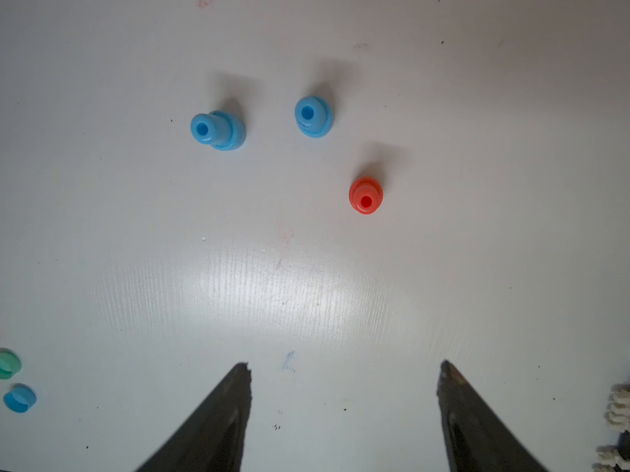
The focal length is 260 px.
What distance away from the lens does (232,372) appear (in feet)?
0.301

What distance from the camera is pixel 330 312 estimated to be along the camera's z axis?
248mm

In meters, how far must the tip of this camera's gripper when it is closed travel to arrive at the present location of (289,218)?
0.149

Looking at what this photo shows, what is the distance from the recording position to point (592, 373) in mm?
232

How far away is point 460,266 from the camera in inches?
8.66

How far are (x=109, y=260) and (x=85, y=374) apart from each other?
130mm

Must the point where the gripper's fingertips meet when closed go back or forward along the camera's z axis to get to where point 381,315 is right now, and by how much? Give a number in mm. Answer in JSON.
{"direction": "forward", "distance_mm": 148}

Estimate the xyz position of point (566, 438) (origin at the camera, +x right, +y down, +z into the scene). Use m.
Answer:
(0.270, 0.203, 0.258)

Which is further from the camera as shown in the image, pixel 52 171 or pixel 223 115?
pixel 52 171

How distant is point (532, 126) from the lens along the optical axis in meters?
0.182

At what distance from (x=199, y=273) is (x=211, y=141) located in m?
0.121

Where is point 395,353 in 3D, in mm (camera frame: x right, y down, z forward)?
(80, 107, 253)

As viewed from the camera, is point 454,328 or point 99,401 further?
point 99,401

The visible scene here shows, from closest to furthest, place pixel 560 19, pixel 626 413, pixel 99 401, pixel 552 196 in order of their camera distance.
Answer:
pixel 560 19 → pixel 552 196 → pixel 626 413 → pixel 99 401

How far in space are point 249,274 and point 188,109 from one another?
5.22 inches

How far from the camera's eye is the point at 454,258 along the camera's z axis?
0.219m

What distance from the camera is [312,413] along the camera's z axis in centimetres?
28.6

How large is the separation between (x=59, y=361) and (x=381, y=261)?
338mm

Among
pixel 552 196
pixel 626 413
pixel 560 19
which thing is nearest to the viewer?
pixel 560 19

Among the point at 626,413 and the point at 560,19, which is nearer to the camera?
the point at 560,19

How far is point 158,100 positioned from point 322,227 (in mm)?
154

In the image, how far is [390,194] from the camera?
8.28 inches

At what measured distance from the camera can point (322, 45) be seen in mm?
187

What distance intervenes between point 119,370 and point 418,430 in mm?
317

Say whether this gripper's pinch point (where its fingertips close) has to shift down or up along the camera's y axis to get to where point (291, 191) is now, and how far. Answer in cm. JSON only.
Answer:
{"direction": "up", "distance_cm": 8.3}

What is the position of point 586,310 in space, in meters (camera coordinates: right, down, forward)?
(0.248, 0.064, 0.216)

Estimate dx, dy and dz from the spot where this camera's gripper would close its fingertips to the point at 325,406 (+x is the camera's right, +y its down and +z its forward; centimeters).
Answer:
(0.1, 11.9, 18.6)
